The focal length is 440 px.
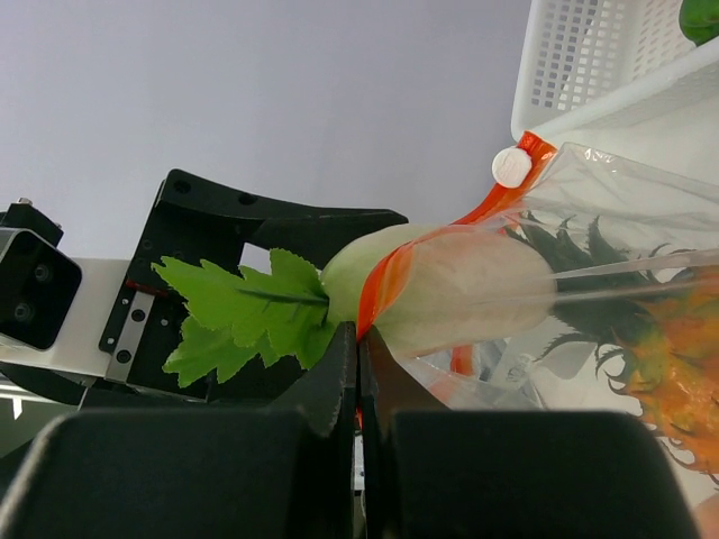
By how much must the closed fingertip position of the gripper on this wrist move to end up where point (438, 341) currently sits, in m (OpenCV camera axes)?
(0.028, 0.005, 0.008)

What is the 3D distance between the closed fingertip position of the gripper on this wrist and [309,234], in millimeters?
85

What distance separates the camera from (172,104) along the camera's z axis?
0.578m

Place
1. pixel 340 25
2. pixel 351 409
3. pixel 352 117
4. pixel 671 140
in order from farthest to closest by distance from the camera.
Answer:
pixel 352 117 → pixel 340 25 → pixel 671 140 → pixel 351 409

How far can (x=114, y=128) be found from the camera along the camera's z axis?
0.584 m

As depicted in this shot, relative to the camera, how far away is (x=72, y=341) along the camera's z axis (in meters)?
0.200

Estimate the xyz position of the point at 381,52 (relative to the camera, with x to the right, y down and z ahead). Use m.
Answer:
(0.023, -0.290, 0.570)

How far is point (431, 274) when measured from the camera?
6.04 inches

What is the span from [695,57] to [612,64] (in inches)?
8.86

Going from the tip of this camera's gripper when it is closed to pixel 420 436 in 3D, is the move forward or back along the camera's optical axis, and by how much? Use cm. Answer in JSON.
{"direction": "back", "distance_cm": 11.6}

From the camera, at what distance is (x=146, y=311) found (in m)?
0.208

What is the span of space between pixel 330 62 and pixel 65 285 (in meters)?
0.475

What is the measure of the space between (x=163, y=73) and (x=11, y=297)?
1.585 ft

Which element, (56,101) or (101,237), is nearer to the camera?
(56,101)

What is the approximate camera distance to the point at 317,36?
0.555 m

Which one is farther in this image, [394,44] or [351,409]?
[394,44]

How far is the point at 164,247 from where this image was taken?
21.7cm

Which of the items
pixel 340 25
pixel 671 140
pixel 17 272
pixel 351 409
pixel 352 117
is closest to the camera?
pixel 351 409

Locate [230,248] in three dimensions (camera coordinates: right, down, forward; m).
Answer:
(-0.071, -0.014, 0.235)

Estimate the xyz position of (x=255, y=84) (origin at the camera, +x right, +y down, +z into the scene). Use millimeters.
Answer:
(-142, -249, 575)

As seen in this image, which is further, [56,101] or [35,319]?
[56,101]

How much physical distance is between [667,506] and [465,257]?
13.5cm

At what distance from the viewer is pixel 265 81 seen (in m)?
0.574

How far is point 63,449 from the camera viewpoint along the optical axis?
0.106 feet

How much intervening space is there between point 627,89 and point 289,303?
12.04 inches

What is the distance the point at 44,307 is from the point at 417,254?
0.537ft

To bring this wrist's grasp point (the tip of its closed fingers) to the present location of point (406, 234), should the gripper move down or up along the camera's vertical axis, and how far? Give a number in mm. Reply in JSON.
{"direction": "up", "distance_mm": 34}
